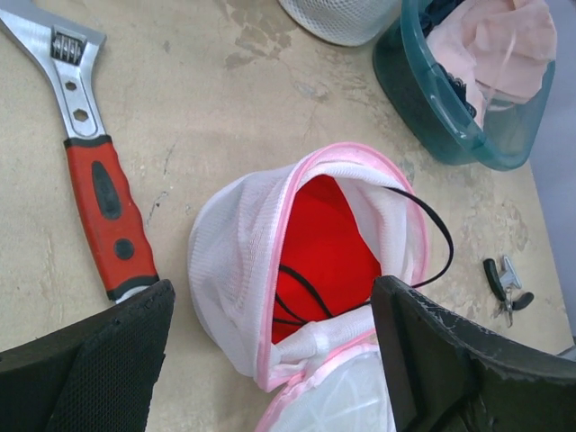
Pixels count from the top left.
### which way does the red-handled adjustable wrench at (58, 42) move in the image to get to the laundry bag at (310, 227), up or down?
down

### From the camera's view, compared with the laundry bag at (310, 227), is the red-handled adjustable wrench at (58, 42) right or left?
left

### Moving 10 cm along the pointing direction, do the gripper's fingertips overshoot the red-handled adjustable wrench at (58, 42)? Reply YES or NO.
NO

